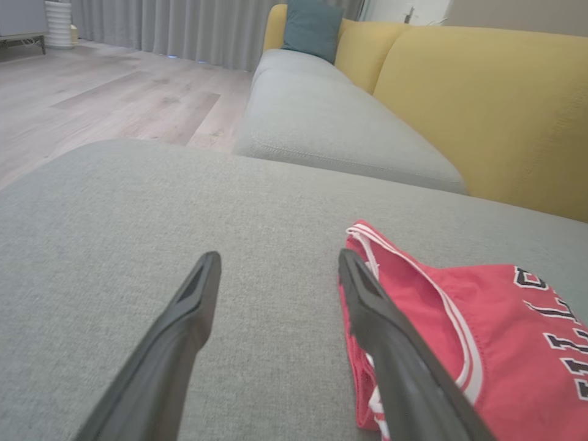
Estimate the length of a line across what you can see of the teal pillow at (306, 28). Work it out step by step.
Real size ≈ 43.1 cm
Edge pixels: (286, 24), (337, 34)
Apparent size = √((337 − 286)² + (34 − 24)²) = 52 px
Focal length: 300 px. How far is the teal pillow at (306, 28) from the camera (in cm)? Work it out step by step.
Depth = focal length × real size ÷ apparent size = 300 × 43.1 ÷ 52 = 248.7 cm
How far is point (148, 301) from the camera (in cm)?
21.5
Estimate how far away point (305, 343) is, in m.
0.21
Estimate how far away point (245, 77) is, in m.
3.06
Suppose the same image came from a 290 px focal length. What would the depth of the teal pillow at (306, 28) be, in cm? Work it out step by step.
Depth = focal length × real size ÷ apparent size = 290 × 43.1 ÷ 52 = 240.4 cm
